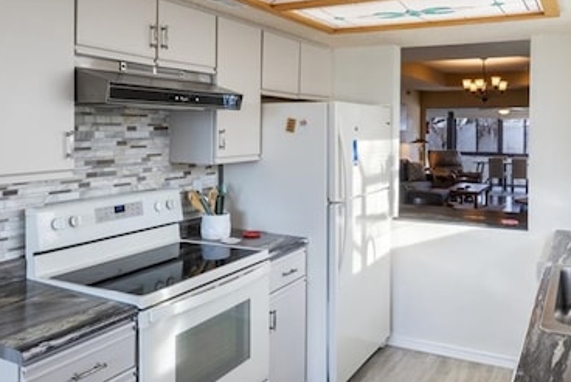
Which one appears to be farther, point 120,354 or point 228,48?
point 228,48

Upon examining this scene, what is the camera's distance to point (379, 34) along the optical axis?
9.83ft

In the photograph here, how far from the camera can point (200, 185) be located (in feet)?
10.0

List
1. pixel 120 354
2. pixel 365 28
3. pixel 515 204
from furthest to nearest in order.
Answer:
pixel 515 204
pixel 365 28
pixel 120 354

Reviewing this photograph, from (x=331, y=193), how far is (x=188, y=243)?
0.78 meters

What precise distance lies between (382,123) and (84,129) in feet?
5.78

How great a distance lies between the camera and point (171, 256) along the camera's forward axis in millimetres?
2477

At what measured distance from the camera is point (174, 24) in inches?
91.0

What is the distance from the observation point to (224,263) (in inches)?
91.6

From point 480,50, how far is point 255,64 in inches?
76.3

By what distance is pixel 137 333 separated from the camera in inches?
74.3

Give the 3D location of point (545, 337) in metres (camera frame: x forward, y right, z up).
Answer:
(1.48, 0.79, -0.45)

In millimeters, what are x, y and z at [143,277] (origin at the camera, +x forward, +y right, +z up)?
(2188, -555, -337)

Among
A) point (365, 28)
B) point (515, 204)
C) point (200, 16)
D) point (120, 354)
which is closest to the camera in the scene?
point (120, 354)

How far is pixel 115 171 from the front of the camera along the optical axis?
8.41ft

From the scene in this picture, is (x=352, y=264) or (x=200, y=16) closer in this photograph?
(x=200, y=16)

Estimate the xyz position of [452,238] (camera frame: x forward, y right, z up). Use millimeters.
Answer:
(3244, 1110, -315)

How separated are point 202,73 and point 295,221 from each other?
3.12 feet

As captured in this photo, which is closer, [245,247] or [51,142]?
[51,142]

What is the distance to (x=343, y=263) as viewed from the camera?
2855 millimetres

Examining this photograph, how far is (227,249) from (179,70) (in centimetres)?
88

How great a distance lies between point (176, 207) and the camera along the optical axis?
2.72 metres

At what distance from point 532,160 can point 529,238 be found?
49 centimetres
